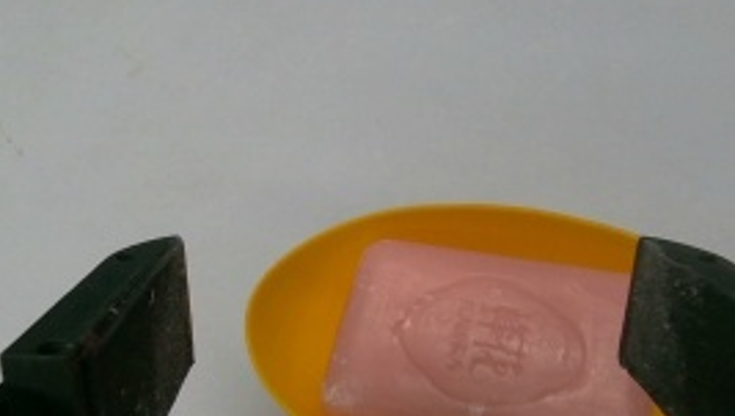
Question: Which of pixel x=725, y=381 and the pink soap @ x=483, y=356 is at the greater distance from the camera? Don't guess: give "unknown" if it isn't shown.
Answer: the pink soap @ x=483, y=356

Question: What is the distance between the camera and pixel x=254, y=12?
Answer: roughly 32.1cm

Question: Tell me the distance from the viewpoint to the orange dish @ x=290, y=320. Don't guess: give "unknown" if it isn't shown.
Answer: roughly 16.4cm

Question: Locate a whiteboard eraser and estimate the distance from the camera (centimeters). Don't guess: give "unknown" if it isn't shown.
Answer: unknown

